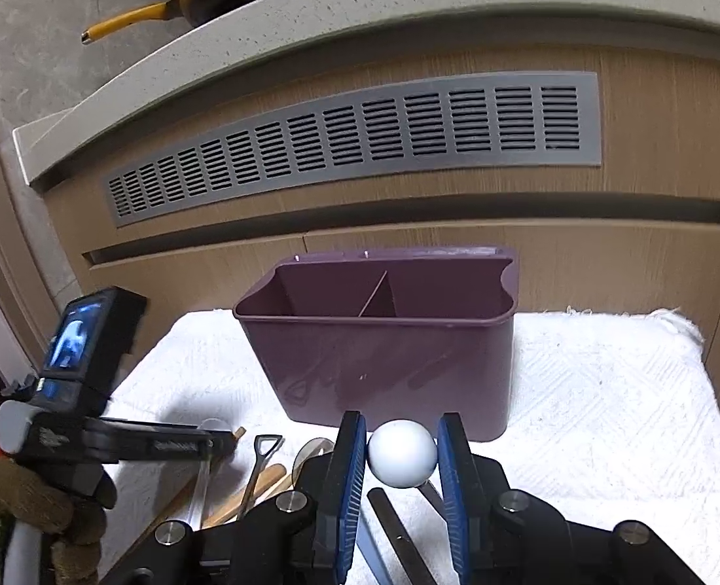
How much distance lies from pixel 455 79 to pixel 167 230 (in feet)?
1.255

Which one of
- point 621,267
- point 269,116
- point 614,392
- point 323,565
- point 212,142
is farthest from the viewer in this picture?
point 212,142

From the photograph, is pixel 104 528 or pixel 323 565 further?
pixel 104 528

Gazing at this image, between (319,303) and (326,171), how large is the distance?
0.422 ft

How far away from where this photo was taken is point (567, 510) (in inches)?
7.42

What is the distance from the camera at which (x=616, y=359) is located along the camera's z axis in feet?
0.925

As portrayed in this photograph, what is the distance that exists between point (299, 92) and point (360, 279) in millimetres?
185

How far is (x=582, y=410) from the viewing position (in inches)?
9.88

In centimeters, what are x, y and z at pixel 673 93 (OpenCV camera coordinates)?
(24.6, -17.0, 22.3)

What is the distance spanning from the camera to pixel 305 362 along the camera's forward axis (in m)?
0.268

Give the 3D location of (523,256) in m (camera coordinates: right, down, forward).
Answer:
(0.148, -0.035, 0.346)

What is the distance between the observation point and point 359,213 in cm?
39.3

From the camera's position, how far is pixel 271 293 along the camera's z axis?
311 millimetres

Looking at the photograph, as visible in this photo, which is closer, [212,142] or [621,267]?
[621,267]

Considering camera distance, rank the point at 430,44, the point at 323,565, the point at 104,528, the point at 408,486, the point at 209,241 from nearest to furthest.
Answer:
1. the point at 323,565
2. the point at 408,486
3. the point at 104,528
4. the point at 430,44
5. the point at 209,241

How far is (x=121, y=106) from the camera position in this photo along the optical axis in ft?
1.215

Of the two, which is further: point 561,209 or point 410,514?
point 561,209

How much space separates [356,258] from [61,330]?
0.231m

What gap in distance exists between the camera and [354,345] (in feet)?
0.798

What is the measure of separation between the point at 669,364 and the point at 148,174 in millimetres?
586

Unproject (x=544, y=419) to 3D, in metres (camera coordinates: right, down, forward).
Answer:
(0.130, 0.090, 0.255)

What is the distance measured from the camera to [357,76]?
312mm

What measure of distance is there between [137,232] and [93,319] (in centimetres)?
33.2
